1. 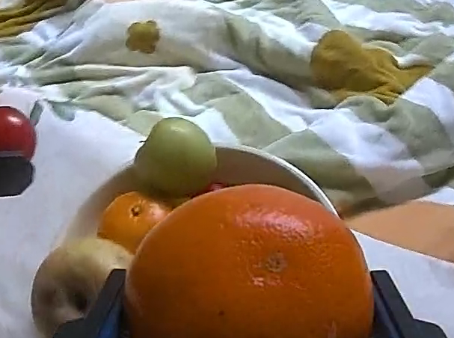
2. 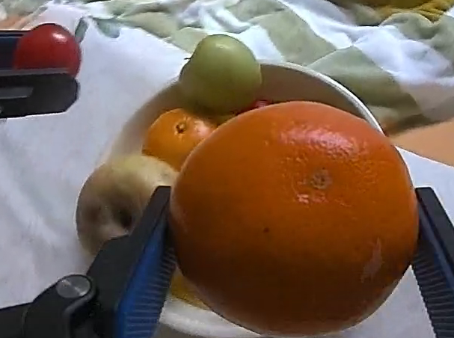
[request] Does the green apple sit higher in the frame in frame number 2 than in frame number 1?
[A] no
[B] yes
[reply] [B] yes
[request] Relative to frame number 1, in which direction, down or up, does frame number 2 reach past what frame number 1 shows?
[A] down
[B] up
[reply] [A] down
